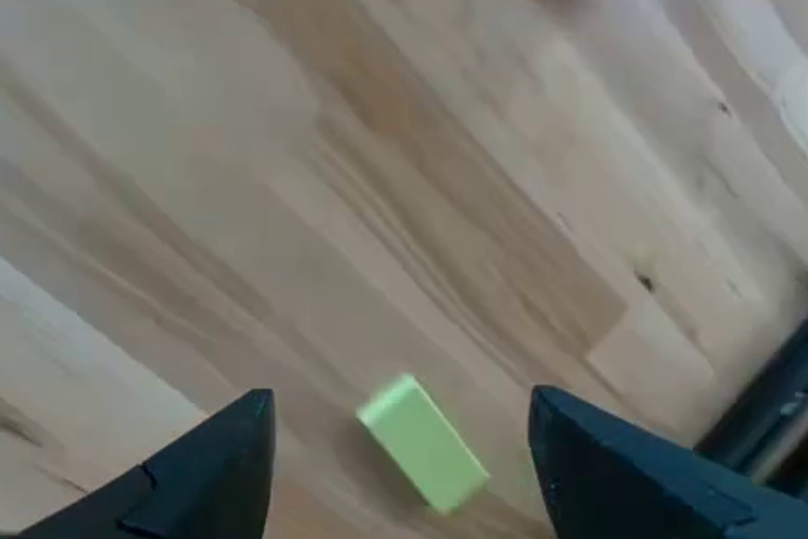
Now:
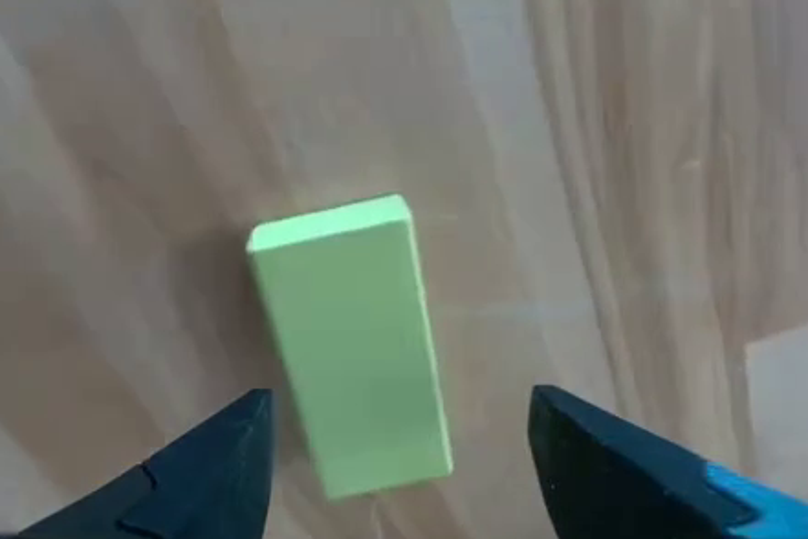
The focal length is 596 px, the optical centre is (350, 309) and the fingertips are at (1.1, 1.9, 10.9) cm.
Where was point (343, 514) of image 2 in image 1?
[454, 527]
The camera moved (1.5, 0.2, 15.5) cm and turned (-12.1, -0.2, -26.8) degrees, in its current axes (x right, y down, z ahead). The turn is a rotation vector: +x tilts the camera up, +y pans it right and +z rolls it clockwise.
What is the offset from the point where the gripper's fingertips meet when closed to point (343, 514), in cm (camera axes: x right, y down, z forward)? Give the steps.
Match in image 1: (454, 527)
Lens distortion: small
With the camera's turn undone = (454, 527) rotated by (12.1, 0.2, 26.8) degrees = (375, 419)
Disparity in y = 419 - 514 = -95 px
Pixels from centre = 419 - 309 = 110 px
Depth = (focal length * move down - pixels from centre * move ahead) / disparity = (596 * 0.2 - 110 * 15.5) / (-95) = (119.2 - 1705) / (-95) = -1585.8 / (-95) = 16.7 cm
Right of the camera = (x - centre x) * depth / focal length = (343 - 350) * 16.7 / 596 = -0.2 cm
Down from the camera = (y - centre y) * depth / focal length = (514 - 309) * 16.7 / 596 = 5.7 cm
From the fingertips = (right, down, depth) - fingertips = (-0.2, 5.7, 16.7) - (1.1, 1.9, 10.9) = (-1.3, 3.8, 5.8) cm
Between the fingers? no
